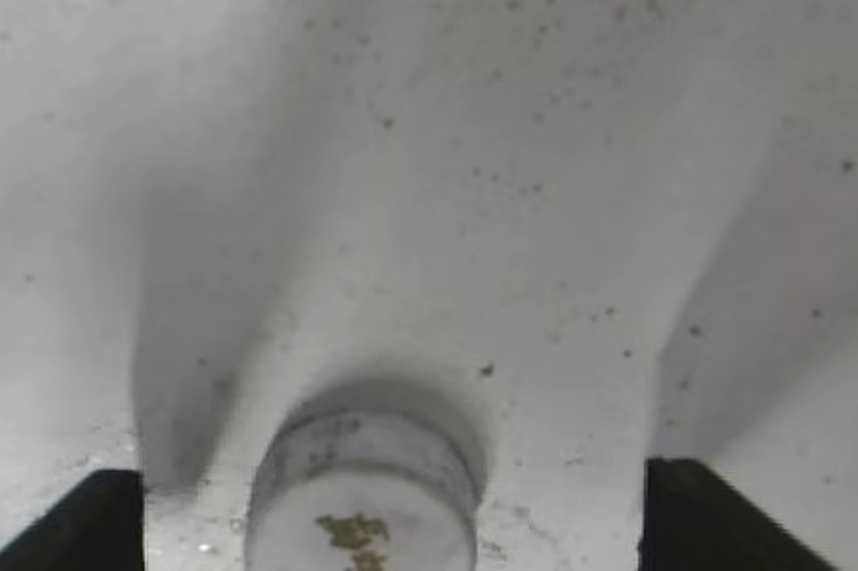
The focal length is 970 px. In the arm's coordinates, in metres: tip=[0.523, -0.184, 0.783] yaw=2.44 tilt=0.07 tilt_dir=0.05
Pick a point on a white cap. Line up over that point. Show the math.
White cap: at (361, 554)
Spot straight below the gripper: (397, 538)
Gap right in the image ~ -0.004 m
Gap up in the image ~ 0.002 m
Image right, in the arm's axes = (cos(yaw), sin(yaw)) = (cos(2.44), sin(2.44)) = (-0.764, 0.645)
Image up, in the arm's axes = (-sin(yaw), cos(yaw)) = (-0.645, -0.764)
Move = gap right * image right + gap up * image up = -0.004 * (-0.764, 0.645) + 0.002 * (-0.645, -0.764) = (0.002, -0.004) m
Target = tip + move = (0.523, -0.184) + (0.002, -0.004) = (0.525, -0.188) m
Length of the move = sqrt(0.002**2 + (-0.004)**2) = 0.004 m
Already lined up (within 0.02 m)? 0.004 < 0.02, so yes
